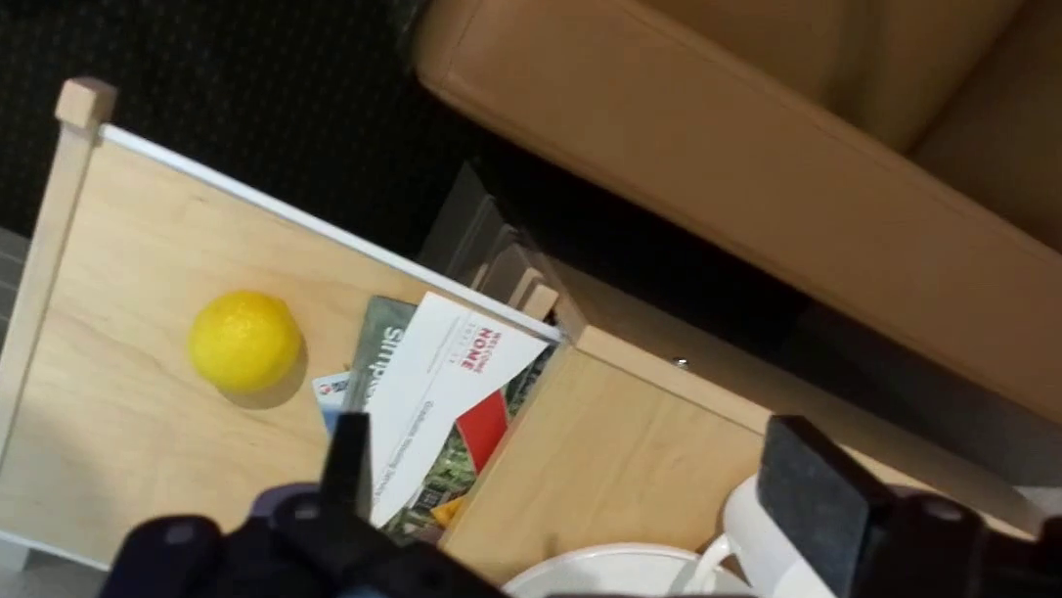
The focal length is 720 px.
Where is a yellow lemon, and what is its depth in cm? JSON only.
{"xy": [246, 344], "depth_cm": 46.0}
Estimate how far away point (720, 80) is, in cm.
46.5
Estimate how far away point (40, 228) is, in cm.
48.0
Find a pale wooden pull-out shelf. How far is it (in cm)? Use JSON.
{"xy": [124, 322], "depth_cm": 51.0}
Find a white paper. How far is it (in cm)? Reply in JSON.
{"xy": [426, 392], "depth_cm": 53.6}
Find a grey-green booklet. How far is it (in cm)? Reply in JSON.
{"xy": [384, 333], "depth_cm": 51.6}
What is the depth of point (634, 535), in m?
0.554
